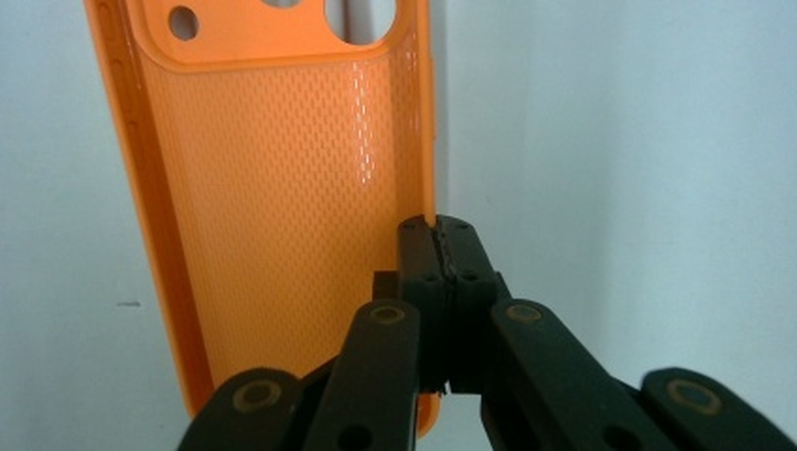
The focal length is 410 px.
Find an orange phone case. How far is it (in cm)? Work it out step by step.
Position in the image: (275, 117)
Edges: (137, 208), (433, 134)
Span in the image = sqrt((433 - 137)^2 + (208 - 134)^2) = 305 px
Actual span: about 7.0 cm
Depth = focal length * actual span / span in the image = 410 * 7.0 / 305 = 9.4 cm
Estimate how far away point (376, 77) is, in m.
0.095
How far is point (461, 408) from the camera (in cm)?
13.6
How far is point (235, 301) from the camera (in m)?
0.110
